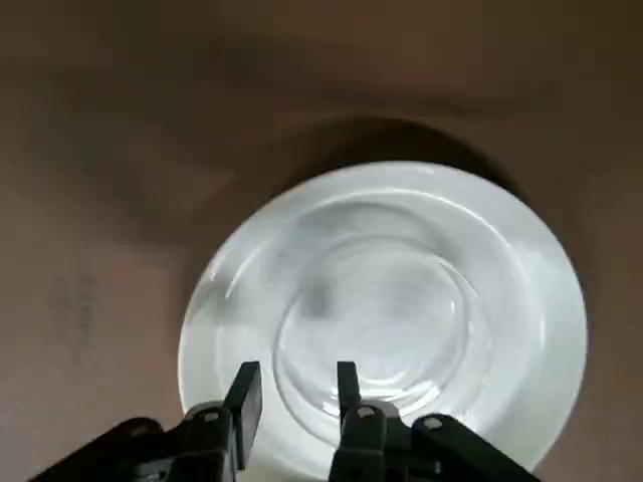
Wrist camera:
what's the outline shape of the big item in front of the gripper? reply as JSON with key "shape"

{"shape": "round"}

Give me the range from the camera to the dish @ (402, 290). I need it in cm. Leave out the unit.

18.4

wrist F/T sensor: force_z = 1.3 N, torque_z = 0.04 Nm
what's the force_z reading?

The force_z reading is 1.3 N.

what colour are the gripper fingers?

The gripper fingers are black.

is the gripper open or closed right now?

The gripper is open, with a gap between its fingers.

